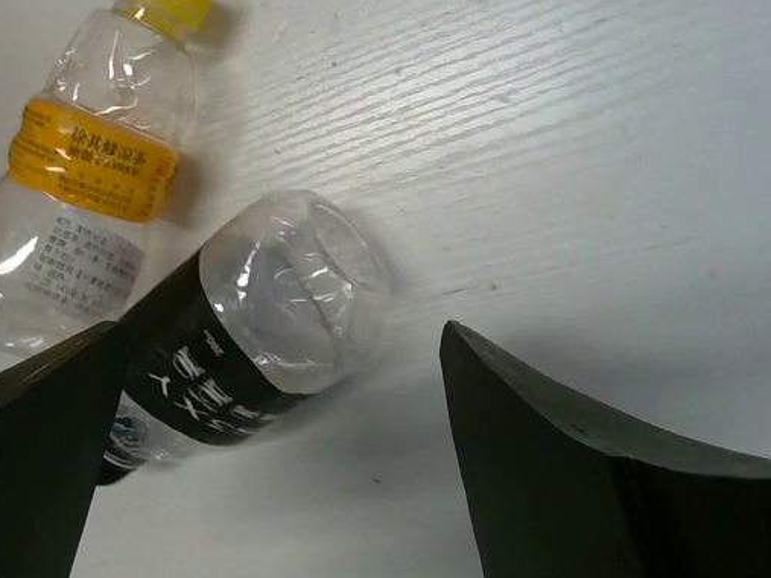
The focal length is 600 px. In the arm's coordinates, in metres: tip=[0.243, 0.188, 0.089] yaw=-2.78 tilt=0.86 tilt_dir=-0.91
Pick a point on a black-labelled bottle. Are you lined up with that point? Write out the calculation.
Black-labelled bottle: pixel (241, 341)
Where the gripper would land if lowered straight down: (316, 324)
Gap right in the image: about -0.020 m
Gap up in the image: about -0.004 m
Image right, in the arm's axes = (cos(yaw), sin(yaw)) = (cos(-2.78), sin(-2.78)) = (-0.935, -0.354)
Image up, in the arm's axes = (-sin(yaw), cos(yaw)) = (0.354, -0.935)
Move = gap right * image right + gap up * image up = -0.020 * (-0.935, -0.354) + (-0.004) * (0.354, -0.935) = (0.017, 0.011) m
Target = tip + move = (0.243, 0.188) + (0.017, 0.011) = (0.260, 0.199) m
Distance to move = sqrt(0.017^2 + 0.011^2) = 0.02025 m
Lined up (within 0.02 m)? 0.02025 >= 0.02, so no
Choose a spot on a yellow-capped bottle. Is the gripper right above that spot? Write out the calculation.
Yellow-capped bottle: pixel (88, 196)
Where the gripper would land if lowered straight down: (316, 324)
Gap right in the image: about -0.079 m
Gap up in the image: about 0.038 m
Image right, in the arm's axes = (cos(yaw), sin(yaw)) = (cos(-2.78), sin(-2.78)) = (-0.935, -0.354)
Image up, in the arm's axes = (-sin(yaw), cos(yaw)) = (0.354, -0.935)
Move = gap right * image right + gap up * image up = -0.079 * (-0.935, -0.354) + 0.038 * (0.354, -0.935) = (0.087, -0.008) m
Target = tip + move = (0.243, 0.188) + (0.087, -0.008) = (0.330, 0.180) m
Distance to move = sqrt(0.087^2 + (-0.008)^2) = 0.087 m
Lined up (within 0.02 m)? 0.087 >= 0.02, so no
